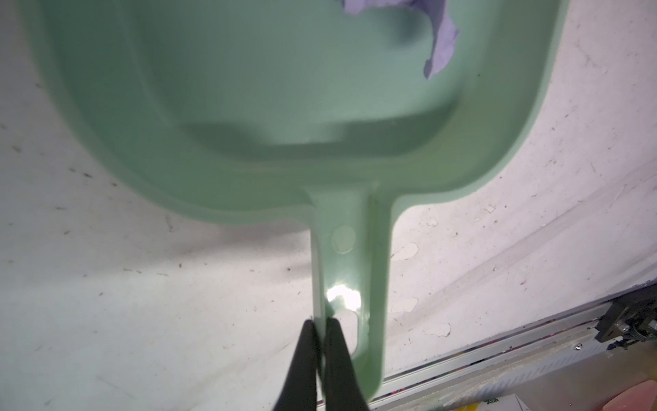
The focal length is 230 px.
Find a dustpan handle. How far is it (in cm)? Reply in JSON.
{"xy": [352, 224], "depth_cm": 8.2}
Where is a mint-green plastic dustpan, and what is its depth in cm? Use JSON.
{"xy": [256, 110], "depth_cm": 8.1}
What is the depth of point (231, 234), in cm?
10.6
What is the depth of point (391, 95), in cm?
8.8
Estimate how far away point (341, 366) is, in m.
0.070
